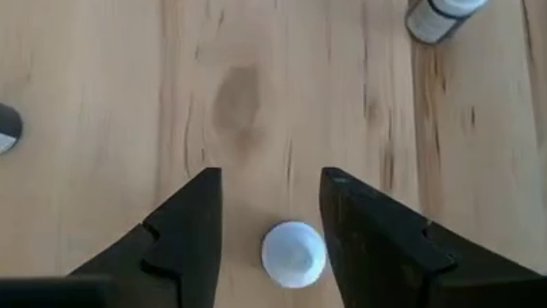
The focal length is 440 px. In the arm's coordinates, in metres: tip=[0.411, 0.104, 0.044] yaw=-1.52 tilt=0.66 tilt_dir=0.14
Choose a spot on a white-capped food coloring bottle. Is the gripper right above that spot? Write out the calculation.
White-capped food coloring bottle: at (293, 251)
Going straight down, the gripper lands at: (275, 202)
Offset right in the picture ≈ 0.005 m
Offset up in the picture ≈ -0.016 m
Picture right, in the arm's axes = (cos(yaw), sin(yaw)) = (cos(-1.52), sin(-1.52)) = (0.051, -0.999)
Picture up, in the arm's axes = (-sin(yaw), cos(yaw)) = (0.999, 0.051)
Move = offset right × picture right + offset up × picture up = 0.005 × (0.051, -0.999) + (-0.016) × (0.999, 0.051) = (-0.016, -0.006) m
Target = tip + move = (0.411, 0.104) + (-0.016, -0.006) = (0.395, 0.098) m
Distance to move = √((-0.016)² + (-0.006)²) = 0.017 m
Lined up (within 0.02 m)? 0.017 < 0.02, so yes
